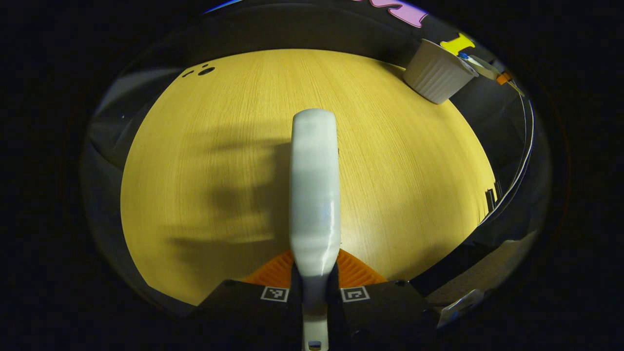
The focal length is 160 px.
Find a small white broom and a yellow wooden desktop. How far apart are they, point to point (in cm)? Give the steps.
Small white broom: pixel (315, 190), depth ~ 10.0 cm
Yellow wooden desktop: pixel (399, 161), depth ~ 22.2 cm
Difference across the image ~ 14.6 cm
Depth difference = 22.2 - 10.0 = 12.2 cm
Total distance = sqrt(difference across the image**2 + depth difference**2) = sqrt(14.6**2 + 12.2**2) = 19.0 cm
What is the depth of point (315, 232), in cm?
9.0
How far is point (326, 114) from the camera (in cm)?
11.8
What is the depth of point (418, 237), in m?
0.192
